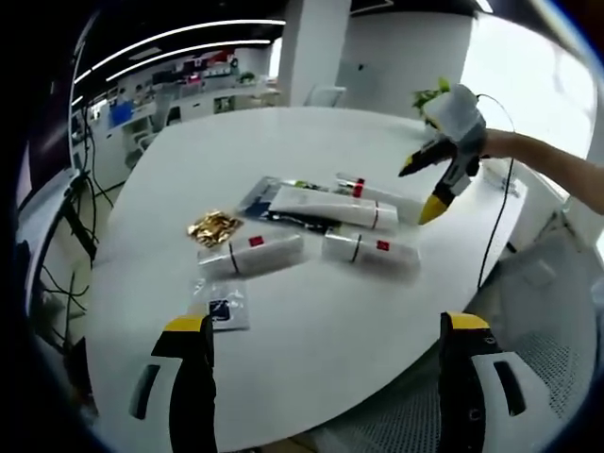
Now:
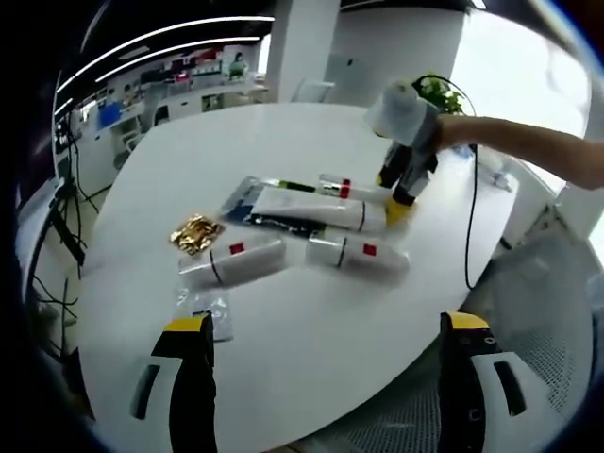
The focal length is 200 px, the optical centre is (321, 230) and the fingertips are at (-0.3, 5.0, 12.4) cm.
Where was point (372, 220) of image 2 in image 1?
[385, 218]
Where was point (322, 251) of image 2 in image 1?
[337, 246]
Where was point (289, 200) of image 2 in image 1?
[305, 198]
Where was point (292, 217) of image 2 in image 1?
[308, 214]
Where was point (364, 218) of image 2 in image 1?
[378, 216]
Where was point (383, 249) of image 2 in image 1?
[396, 246]
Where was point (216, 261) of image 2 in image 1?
[235, 253]
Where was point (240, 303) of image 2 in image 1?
[256, 294]
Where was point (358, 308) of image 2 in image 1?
[370, 303]
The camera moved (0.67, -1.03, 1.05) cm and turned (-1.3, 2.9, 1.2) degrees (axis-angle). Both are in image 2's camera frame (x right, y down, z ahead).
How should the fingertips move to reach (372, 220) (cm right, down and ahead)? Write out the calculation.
Match in image 1: (385, 218)
Lens distortion: small
Without the rotation = (385, 218) rotated by (1.3, -2.9, -1.2) degrees = (374, 212)
Shift in y = 212 - 220 = -8 px, too small to triangulate
Depth by eye: about 26.6 cm
Right of the camera: about 7.0 cm
Down from the camera: about -1.4 cm
From the fingertips = (right, down, depth) - fingertips = (7.0, -1.4, 26.6) - (-0.3, 5.0, 12.4) = (7.3, -6.4, 14.2) cm
Would closing now pinch that exact spot? no
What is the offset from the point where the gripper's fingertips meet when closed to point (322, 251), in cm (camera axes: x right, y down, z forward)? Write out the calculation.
Match in image 1: (337, 246)
Lens distortion: small
Without the rotation = (337, 246) rotated by (1.3, -2.9, -1.2) degrees = (327, 241)
Shift in y = 241 - 251 = -10 px
Pixels from centre = 241 - 230 = 11 px
Depth = (focal length * move down - pixels from centre * move ahead) / shift = (200 * (-1.03) - 11 * 1.05) / (-10) = (-206 - 11.55) / (-10) = -217.55 / (-10) = 21.8 cm
Right of the camera = (x - centre x) * depth / focal length = (322 - 321) * 21.8 / 200 = 0.1 cm
Down from the camera = (y - centre y) * depth / focal length = (251 - 230) * 21.8 / 200 = 2.3 cm
From the fingertips = (right, down, depth) - fingertips = (0.1, 2.3, 21.8) - (-0.3, 5.0, 12.4) = (0.4, -2.7, 9.4) cm
Would closing now pinch that exact spot? no
